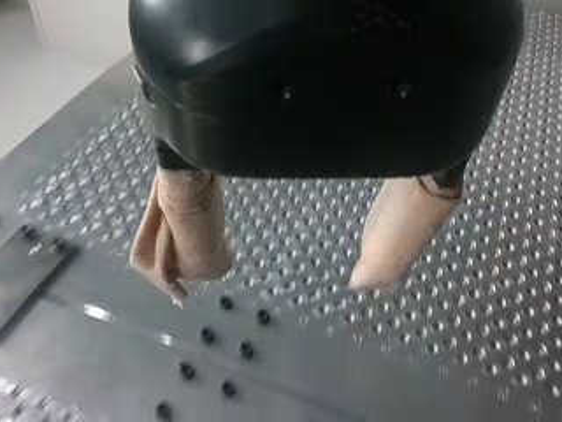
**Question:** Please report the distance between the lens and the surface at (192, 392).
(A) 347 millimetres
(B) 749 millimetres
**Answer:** A

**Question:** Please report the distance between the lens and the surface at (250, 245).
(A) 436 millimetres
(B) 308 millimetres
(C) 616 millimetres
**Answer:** A

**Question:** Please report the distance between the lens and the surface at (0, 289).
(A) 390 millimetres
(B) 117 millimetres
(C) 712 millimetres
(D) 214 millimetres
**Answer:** A

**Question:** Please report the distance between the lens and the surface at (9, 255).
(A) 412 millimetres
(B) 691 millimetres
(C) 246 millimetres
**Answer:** A

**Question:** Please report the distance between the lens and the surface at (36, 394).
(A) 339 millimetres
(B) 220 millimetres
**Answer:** A

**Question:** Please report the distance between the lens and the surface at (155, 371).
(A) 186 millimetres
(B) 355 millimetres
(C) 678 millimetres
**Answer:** B

